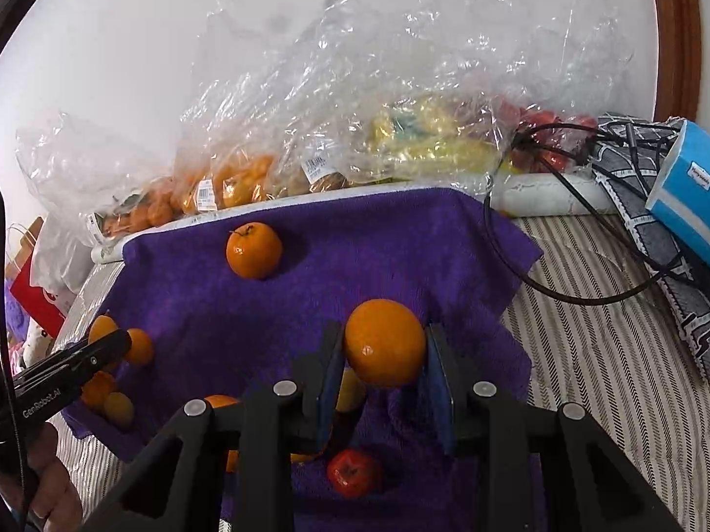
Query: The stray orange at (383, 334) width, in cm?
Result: 3 cm.
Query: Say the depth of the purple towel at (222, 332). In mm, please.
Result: 189 mm.
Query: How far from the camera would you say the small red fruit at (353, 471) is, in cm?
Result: 10 cm.
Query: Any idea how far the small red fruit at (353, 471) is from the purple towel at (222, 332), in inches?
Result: 6 in.
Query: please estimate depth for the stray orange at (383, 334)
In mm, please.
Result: 102 mm.
